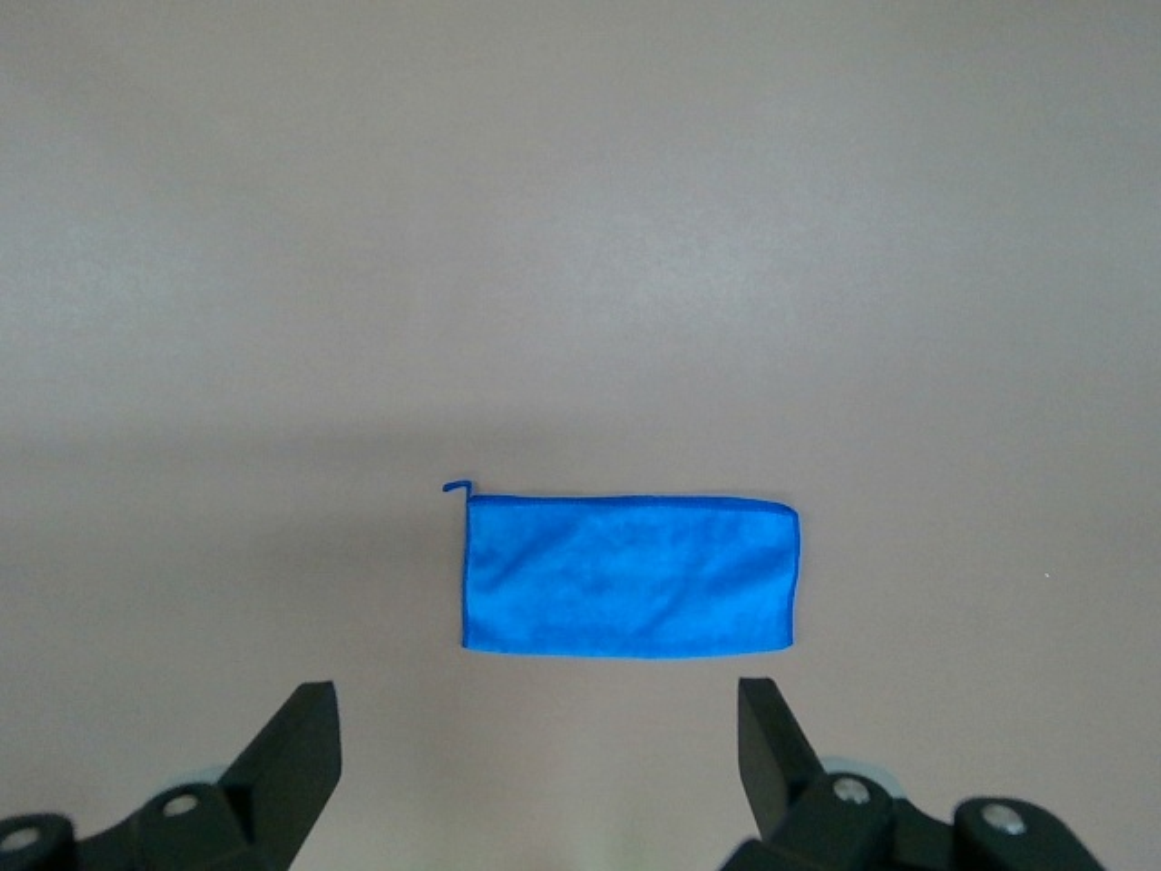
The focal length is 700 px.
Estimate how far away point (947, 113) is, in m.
0.57
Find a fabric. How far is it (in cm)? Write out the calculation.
Pixel: (586, 576)
Edges: (464, 566), (795, 585)
Apparent size = sqrt((795 - 464)^2 + (585 - 566)^2) = 332 px
Physical size: about 30.0 cm
Depth = focal length * physical size / apparent size = 700 * 30.0 / 332 = 63.3 cm
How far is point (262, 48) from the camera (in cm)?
57.4
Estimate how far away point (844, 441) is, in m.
0.62
